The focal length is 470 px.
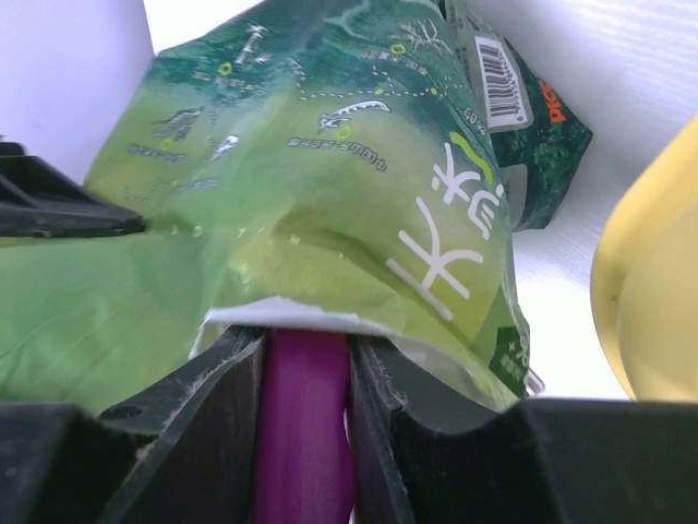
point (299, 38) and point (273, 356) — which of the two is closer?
point (273, 356)

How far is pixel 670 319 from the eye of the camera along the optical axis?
127mm

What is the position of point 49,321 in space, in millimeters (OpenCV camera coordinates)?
(-88, 18, 132)

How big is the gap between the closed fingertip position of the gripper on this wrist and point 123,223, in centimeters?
8.1

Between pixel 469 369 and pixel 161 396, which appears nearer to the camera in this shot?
pixel 161 396

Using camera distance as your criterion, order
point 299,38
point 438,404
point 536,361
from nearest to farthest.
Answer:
1. point 438,404
2. point 299,38
3. point 536,361

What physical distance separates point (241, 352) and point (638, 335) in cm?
11.3

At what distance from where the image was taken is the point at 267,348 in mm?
110

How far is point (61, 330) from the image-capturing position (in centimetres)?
13.0

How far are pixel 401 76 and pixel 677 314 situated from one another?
10.9 centimetres

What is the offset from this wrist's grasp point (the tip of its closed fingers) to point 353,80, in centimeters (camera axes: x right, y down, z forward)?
(1.5, -8.0, 1.4)

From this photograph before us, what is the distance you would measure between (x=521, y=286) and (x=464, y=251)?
0.174 metres

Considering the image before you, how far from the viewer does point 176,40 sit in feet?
1.698

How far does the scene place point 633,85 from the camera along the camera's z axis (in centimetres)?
20.1

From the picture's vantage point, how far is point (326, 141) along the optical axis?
145 mm

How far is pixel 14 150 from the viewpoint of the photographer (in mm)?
201

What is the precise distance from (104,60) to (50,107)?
0.302 ft

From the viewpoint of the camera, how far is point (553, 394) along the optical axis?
31.3 cm

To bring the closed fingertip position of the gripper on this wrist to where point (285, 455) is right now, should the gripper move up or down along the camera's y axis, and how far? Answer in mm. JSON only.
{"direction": "down", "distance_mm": 21}

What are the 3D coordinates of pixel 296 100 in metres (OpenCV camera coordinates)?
(-0.018, -0.055, 0.160)

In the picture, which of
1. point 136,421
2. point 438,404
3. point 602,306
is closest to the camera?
point 136,421

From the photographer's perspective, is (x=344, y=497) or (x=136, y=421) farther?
(x=344, y=497)

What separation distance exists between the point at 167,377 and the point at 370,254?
2.37 inches

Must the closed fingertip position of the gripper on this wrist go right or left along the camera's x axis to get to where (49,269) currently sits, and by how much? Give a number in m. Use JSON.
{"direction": "left", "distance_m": 0.082}

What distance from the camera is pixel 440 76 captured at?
0.169 metres

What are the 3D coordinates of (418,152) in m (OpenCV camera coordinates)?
(0.021, -0.034, 0.146)

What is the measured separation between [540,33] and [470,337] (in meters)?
0.161
